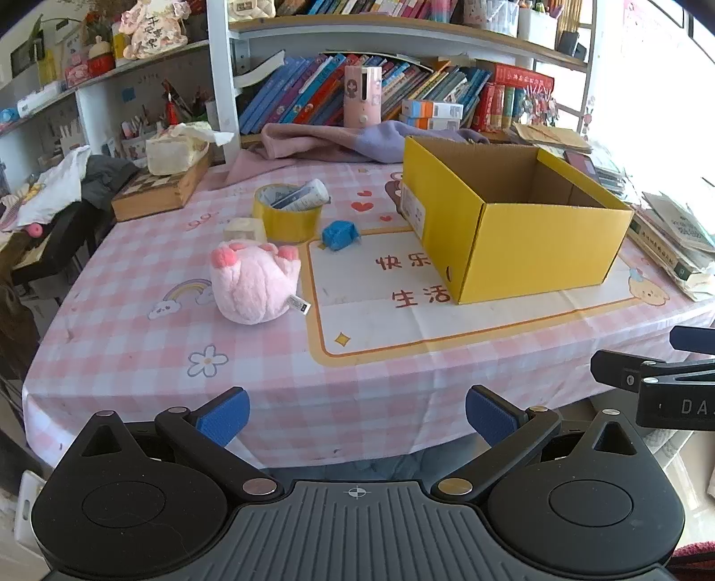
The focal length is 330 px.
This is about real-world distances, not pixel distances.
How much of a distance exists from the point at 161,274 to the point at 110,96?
0.783 meters

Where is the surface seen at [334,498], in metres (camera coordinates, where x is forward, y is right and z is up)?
(0.057, -0.005, -0.037)

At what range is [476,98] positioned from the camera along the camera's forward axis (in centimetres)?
71.5

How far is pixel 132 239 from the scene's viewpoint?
0.443 metres

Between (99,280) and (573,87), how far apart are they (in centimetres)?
126.3

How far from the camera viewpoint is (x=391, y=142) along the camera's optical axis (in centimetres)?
60.9

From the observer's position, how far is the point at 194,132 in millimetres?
467

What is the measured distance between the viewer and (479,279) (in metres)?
0.317

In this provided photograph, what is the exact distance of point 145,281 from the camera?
0.365m

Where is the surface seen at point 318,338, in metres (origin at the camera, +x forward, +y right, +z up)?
(0.305, -0.037, -0.027)

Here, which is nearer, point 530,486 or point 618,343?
point 530,486

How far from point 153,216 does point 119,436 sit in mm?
559

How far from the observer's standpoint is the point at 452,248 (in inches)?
12.96

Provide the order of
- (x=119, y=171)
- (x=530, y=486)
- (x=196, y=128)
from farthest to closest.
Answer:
1. (x=119, y=171)
2. (x=196, y=128)
3. (x=530, y=486)

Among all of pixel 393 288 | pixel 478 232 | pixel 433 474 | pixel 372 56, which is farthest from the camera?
pixel 433 474

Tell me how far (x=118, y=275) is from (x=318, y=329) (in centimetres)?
31.1

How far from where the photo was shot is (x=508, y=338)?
1.003ft

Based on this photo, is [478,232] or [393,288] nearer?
[478,232]

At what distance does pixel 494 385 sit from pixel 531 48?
2.660ft

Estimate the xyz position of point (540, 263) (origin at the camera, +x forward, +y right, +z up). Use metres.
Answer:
(0.317, 0.193, 0.048)

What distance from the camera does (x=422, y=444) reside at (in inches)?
15.47

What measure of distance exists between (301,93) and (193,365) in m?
0.675

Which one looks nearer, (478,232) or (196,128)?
(478,232)
